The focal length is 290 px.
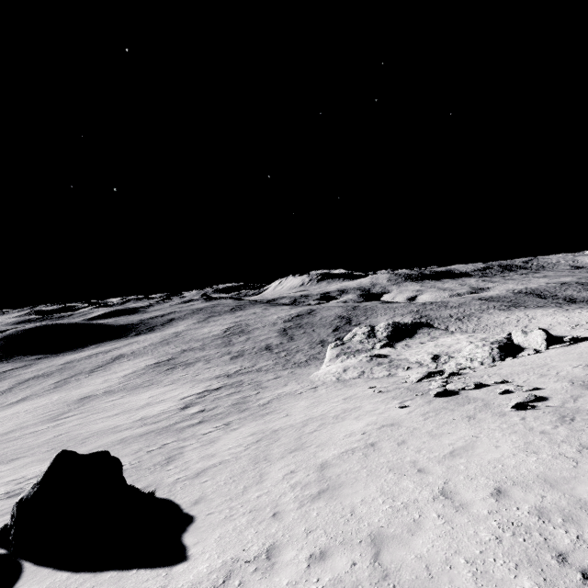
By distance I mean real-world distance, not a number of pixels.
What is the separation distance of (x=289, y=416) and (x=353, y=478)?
9.88 m

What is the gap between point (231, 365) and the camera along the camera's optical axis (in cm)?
5141

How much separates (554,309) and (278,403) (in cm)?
6409

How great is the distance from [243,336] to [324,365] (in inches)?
1582

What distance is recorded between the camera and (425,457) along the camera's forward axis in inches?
351

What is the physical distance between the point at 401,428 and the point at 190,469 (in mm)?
8856

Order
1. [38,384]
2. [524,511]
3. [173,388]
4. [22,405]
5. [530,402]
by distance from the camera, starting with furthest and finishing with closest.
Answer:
[38,384]
[22,405]
[173,388]
[530,402]
[524,511]

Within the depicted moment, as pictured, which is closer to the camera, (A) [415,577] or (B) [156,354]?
(A) [415,577]

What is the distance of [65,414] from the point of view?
1313 inches

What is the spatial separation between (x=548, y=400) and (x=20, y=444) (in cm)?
3464

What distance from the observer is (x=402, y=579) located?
474 cm

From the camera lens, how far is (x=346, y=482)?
27.6ft

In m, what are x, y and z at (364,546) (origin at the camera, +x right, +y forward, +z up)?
(1.36, 5.70, -4.89)

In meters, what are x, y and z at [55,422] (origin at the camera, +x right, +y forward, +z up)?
(-24.35, 30.03, -13.09)

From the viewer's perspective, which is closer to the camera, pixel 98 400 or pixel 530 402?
pixel 530 402

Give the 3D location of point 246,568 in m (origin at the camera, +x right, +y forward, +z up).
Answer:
(-0.93, 5.79, -5.40)

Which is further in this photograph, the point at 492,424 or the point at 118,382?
the point at 118,382

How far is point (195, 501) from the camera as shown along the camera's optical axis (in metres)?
9.23

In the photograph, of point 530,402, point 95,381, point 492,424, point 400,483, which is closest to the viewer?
point 400,483

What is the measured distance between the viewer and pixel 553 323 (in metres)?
44.8

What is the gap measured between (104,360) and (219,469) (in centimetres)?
7890

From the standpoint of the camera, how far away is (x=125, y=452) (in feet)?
54.6

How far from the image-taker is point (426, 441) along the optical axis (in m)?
10.1
